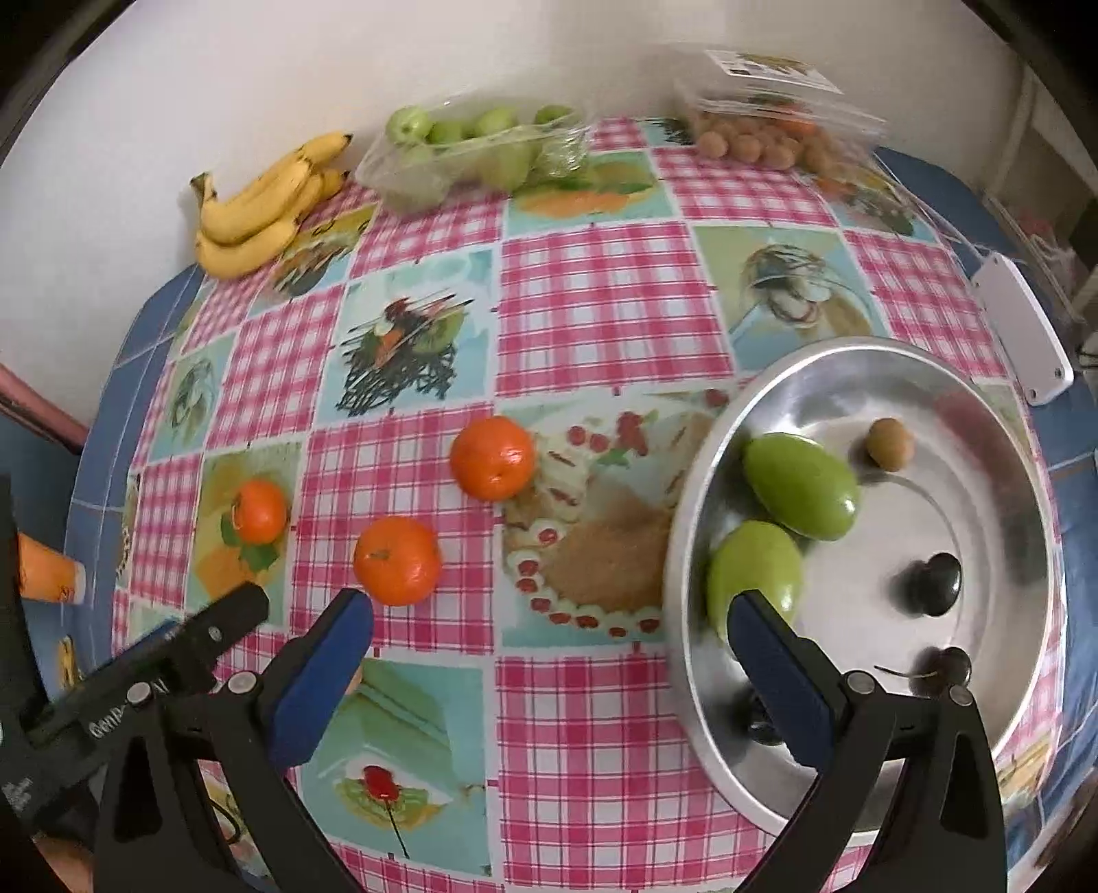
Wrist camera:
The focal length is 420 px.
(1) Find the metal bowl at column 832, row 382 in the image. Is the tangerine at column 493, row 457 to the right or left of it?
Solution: left
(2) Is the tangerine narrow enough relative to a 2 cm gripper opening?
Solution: nope
